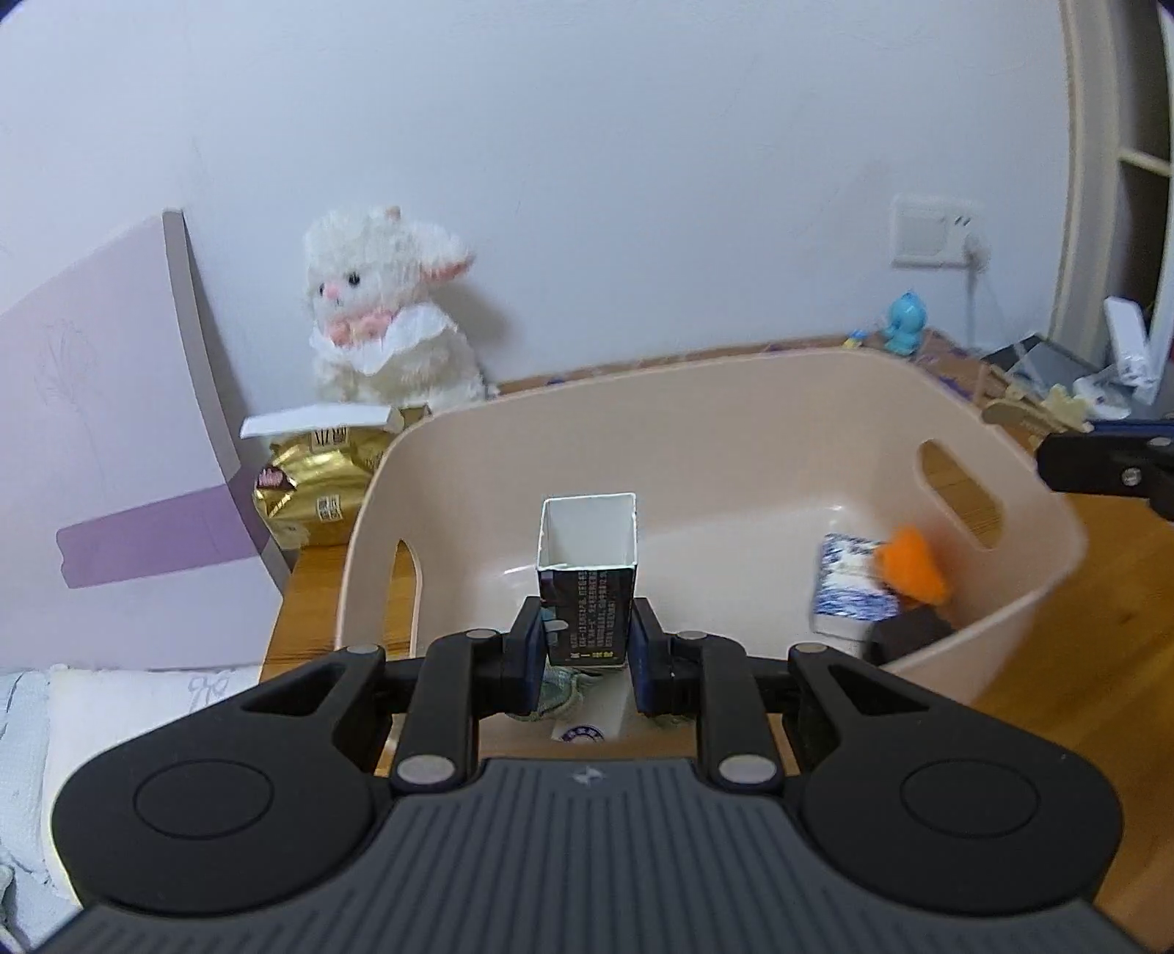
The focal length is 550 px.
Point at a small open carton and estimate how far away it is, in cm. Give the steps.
Location: (588, 580)
Edges: (538, 582), (635, 582)
Size in the image = 635 - 538 = 97 px
Real size ≈ 2.4 cm
Distance from the camera = focal length * real size / size in the image = 550 * 2.4 / 97 = 13.6 cm
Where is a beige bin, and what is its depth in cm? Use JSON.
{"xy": [734, 441], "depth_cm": 31.7}
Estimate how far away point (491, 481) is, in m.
0.305
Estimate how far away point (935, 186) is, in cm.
49.8
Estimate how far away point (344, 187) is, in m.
0.428
